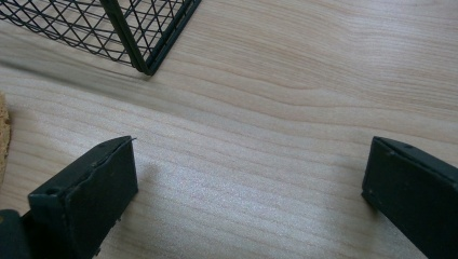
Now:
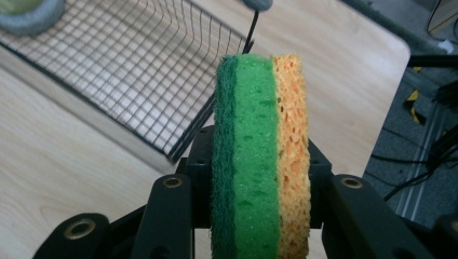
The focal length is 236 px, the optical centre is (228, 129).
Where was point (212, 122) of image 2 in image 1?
[210, 1]
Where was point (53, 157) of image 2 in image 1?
out of view
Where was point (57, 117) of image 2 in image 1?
out of view
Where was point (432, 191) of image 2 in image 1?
out of view
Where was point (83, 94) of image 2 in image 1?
out of view
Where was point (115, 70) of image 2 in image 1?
out of view
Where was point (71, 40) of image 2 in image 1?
out of view
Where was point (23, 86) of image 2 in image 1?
out of view
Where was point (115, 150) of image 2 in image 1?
[18, 82]
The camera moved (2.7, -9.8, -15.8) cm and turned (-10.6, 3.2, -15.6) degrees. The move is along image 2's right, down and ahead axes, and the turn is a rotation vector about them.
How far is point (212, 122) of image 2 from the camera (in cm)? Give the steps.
Match in image 1: (210, 1)
Lens distortion: small
With the camera's turn undone = (210, 1) rotated by (10.6, -3.2, 15.6) degrees = (240, -65)
Disparity in y = -65 - 122 = -187 px
Pixels from centre = -65 - 129 = -194 px
Depth = (focal length × move down - pixels from centre × move ahead) / disparity = (236 × (-9.8) - (-194) × (-15.8)) / (-187) = (-2312.8 - 3065.2) / (-187) = -5378 / (-187) = 28.8 cm
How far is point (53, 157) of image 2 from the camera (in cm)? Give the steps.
Match in image 1: out of view, so can't triangulate
Estimated depth ≈ 25.2 cm
